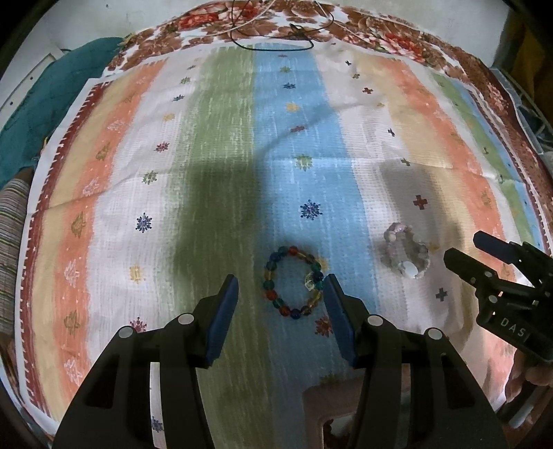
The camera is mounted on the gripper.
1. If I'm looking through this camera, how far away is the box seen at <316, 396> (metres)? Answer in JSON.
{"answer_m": 0.150}
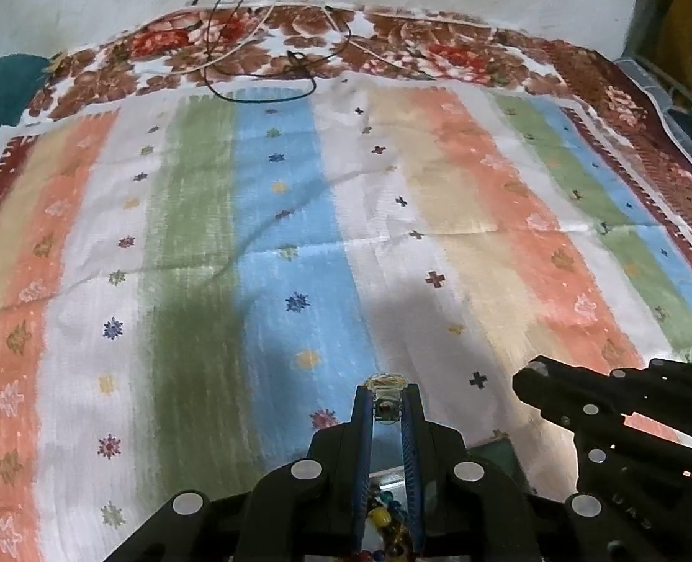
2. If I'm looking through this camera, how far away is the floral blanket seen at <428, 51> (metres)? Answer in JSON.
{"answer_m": 0.743}
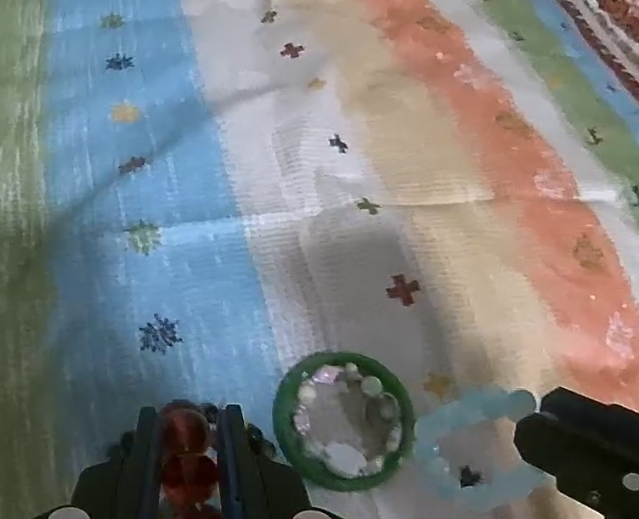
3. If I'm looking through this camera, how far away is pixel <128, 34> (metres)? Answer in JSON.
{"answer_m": 0.384}
